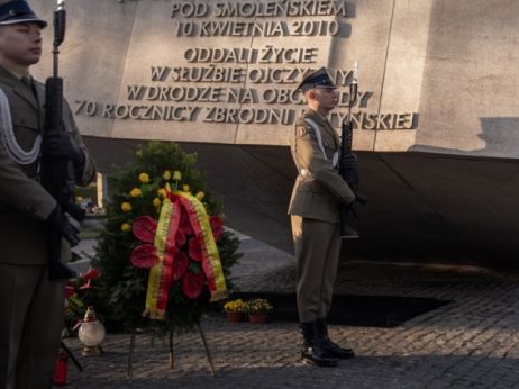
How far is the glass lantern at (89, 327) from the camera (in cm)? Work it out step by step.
Edge pixels: (91, 306), (91, 354)
Physical span ≈ 34.4 cm
Span in the image = 354 - 306 = 48 px
Focal length ≈ 830 px
Depth = focal length * physical span / span in the image = 830 * 34.4 / 48 = 594.8 cm
